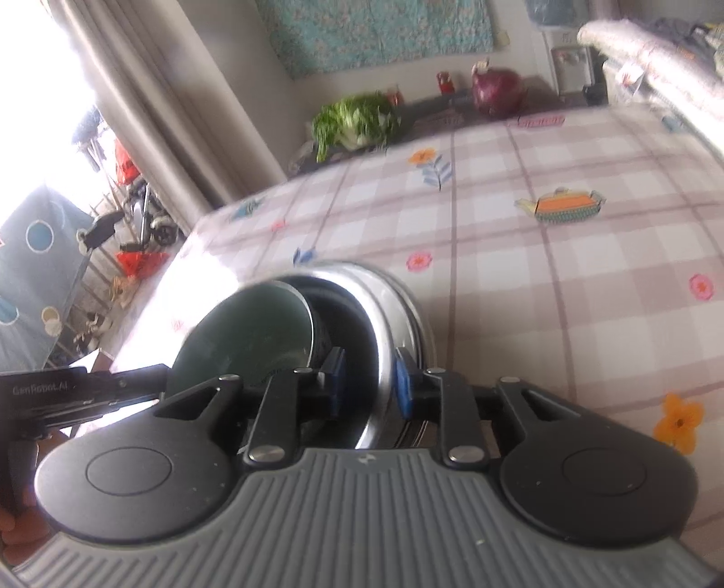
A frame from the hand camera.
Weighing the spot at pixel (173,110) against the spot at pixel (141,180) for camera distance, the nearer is the spot at pixel (173,110).
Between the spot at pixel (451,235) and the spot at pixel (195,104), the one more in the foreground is the spot at pixel (451,235).
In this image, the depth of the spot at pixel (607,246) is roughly 0.7 feet.
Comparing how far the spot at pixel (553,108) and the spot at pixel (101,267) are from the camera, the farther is the spot at pixel (101,267).
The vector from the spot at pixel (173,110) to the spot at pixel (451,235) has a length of 5.2 feet.
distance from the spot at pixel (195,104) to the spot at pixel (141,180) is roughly 2.1 feet
